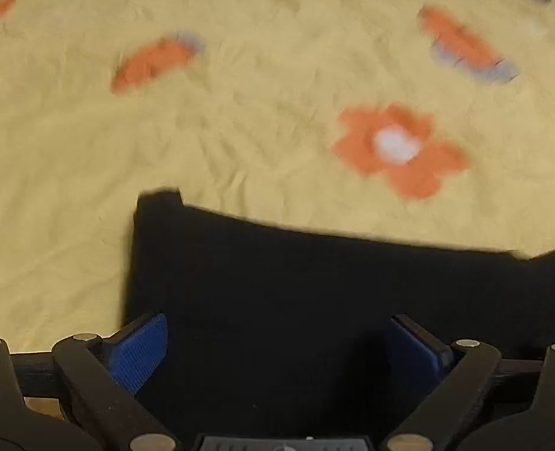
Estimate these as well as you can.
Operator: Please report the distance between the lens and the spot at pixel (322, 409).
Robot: 14.7 cm
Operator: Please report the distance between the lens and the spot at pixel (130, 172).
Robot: 23.9 cm
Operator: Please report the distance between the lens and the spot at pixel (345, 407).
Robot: 14.7 cm
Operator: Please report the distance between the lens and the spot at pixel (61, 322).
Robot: 17.3 cm
